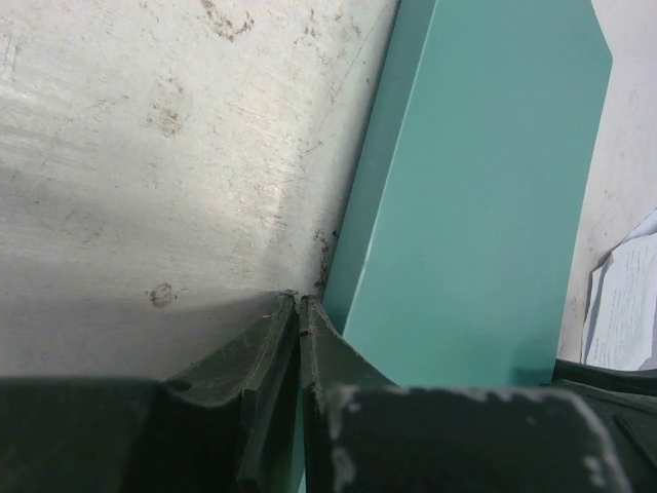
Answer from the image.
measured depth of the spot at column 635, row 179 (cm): 47
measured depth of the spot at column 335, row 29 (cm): 15
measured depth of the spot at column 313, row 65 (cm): 14
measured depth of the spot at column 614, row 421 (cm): 24
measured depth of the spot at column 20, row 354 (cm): 10
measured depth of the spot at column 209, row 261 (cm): 13
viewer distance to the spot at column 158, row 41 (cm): 11
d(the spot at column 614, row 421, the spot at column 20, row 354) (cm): 28
